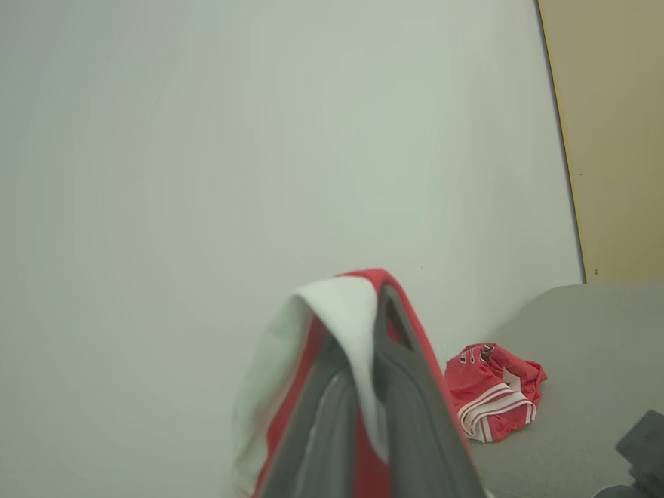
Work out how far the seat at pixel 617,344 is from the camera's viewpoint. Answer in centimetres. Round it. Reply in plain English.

The estimated depth of the seat at pixel 617,344 from the camera is 67 centimetres.

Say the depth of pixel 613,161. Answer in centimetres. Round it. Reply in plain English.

The camera sees pixel 613,161 at a depth of 139 centimetres.

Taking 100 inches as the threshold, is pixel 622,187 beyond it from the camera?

No.

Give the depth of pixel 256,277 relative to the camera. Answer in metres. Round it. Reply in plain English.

Pixel 256,277 has a depth from the camera of 0.60 metres.

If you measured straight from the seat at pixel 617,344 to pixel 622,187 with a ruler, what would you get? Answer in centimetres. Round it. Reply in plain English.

The vector from the seat at pixel 617,344 to pixel 622,187 has a length of 106 centimetres.

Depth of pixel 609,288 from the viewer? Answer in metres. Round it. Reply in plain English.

In camera coordinates, pixel 609,288 has a depth of 1.05 metres.

